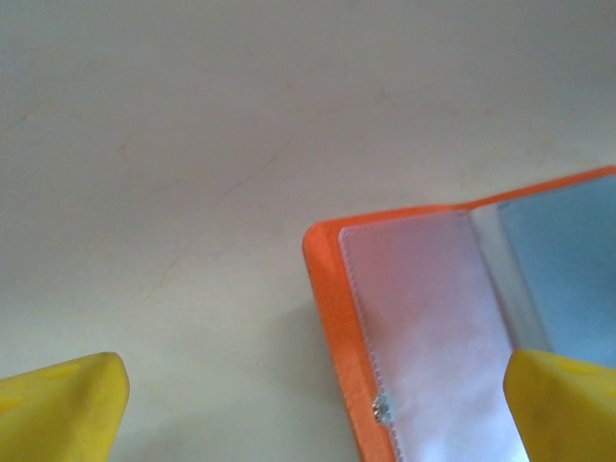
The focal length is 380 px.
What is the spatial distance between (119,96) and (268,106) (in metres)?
0.061

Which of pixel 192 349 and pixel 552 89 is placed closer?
pixel 192 349

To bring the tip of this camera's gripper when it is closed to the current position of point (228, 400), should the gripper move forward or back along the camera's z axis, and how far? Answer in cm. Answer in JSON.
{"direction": "forward", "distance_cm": 4.0}

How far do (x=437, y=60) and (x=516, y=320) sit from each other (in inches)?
4.34

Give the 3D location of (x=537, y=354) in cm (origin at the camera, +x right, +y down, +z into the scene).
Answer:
(5.2, 2.8, 8.4)

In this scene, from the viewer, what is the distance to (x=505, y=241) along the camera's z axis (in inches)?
5.62

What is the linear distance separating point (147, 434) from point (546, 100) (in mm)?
203

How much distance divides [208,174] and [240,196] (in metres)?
0.016

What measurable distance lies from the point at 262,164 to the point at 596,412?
123 mm

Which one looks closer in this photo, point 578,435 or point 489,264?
point 578,435

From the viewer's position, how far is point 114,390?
0.090 m

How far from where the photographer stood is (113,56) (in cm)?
15.8

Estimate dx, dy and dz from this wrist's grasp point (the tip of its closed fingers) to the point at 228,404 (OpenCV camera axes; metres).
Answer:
(-0.030, 0.027, 0.039)

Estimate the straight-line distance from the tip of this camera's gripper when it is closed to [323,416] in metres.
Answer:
0.050

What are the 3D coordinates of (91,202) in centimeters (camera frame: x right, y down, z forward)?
(-8.4, -1.1, 14.6)

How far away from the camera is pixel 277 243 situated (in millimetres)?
144

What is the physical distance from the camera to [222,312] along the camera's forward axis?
5.47 inches

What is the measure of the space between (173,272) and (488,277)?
0.117 metres

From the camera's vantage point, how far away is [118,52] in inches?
6.22

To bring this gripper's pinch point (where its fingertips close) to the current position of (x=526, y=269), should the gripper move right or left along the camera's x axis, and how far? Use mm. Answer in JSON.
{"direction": "right", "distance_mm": 80}

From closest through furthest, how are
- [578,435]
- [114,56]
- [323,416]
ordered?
[578,435] < [323,416] < [114,56]

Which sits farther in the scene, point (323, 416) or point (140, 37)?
point (140, 37)

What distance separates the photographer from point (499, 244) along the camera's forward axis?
0.142 meters

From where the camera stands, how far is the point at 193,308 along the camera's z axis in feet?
0.456

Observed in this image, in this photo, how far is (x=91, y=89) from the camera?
15.5cm

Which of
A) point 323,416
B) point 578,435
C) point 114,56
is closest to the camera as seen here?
point 578,435

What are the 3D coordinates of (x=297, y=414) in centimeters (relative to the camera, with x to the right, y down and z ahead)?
(-0.4, 6.5, 13.3)
